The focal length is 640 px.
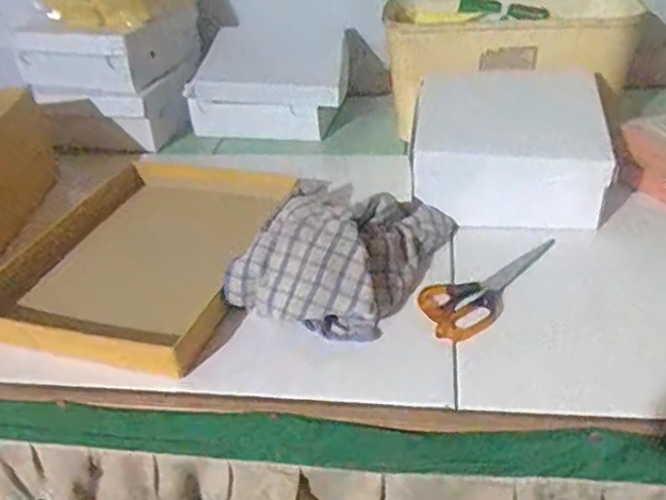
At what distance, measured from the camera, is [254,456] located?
1.650 feet

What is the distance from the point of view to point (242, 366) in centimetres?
50.6

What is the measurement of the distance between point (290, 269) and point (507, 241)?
232mm

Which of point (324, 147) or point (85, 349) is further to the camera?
point (324, 147)

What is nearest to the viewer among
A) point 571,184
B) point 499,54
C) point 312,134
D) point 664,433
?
point 664,433

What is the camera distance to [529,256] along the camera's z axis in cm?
58.9

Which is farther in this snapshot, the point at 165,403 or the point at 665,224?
the point at 665,224

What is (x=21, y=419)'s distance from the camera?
20.27 inches

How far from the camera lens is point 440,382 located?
0.52m

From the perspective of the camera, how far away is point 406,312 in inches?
20.90

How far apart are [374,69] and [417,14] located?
5.24 inches

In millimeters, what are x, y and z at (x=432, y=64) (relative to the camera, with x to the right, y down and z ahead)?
(110, -205, 707)

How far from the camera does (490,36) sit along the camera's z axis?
705mm

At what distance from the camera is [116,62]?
0.76 m

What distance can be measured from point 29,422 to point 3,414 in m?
0.02

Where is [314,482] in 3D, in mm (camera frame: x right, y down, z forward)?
(-14, 182, 498)

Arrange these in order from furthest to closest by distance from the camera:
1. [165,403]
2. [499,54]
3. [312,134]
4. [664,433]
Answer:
1. [312,134]
2. [499,54]
3. [165,403]
4. [664,433]

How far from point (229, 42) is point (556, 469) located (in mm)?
697

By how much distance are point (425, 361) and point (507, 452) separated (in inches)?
3.78

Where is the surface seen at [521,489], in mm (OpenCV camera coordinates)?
(138, 176, 463)

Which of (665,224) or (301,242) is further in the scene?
(665,224)

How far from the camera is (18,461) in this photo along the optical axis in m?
0.54

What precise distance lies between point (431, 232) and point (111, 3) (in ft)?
1.76
